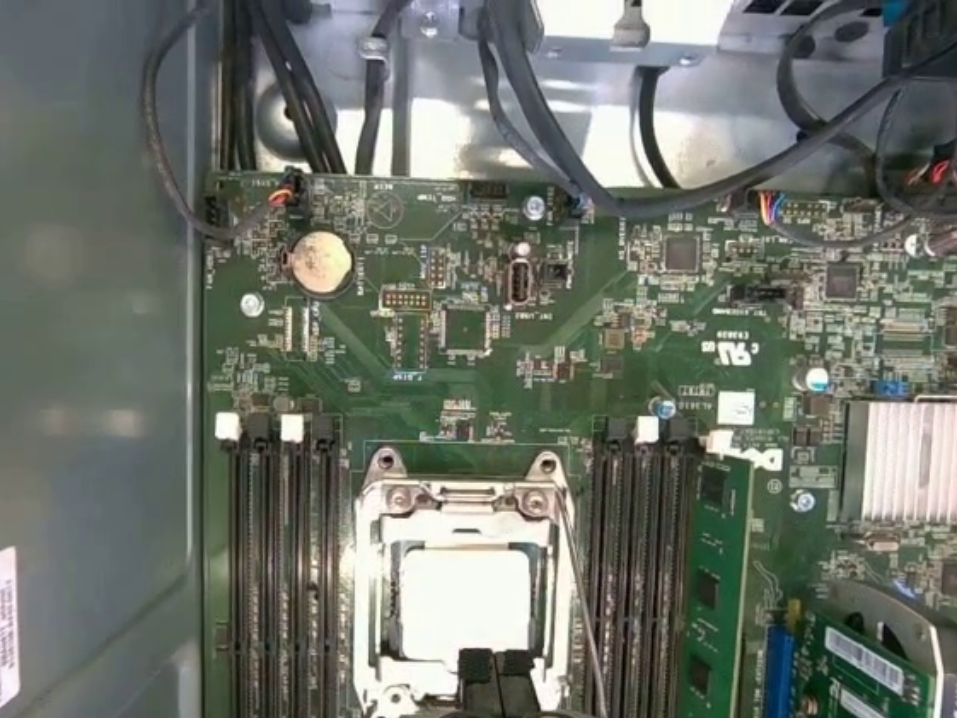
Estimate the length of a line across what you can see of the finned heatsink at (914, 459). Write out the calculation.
Physical size ~ 4.1 cm
Edges: (912, 520), (917, 402)
Apparent size = sqrt((917 - 912)**2 + (520 - 402)**2) = 118 px
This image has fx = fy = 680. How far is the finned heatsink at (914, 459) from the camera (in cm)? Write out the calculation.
Distance = focal length * physical size / apparent size = 680 * 4.1 / 118 = 23.6 cm
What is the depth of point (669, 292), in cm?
23.4
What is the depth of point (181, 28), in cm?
19.1
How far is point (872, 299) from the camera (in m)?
0.237
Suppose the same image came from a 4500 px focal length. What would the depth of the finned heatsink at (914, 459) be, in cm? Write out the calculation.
Distance = focal length * physical size / apparent size = 4500 * 4.1 / 118 = 156.4 cm
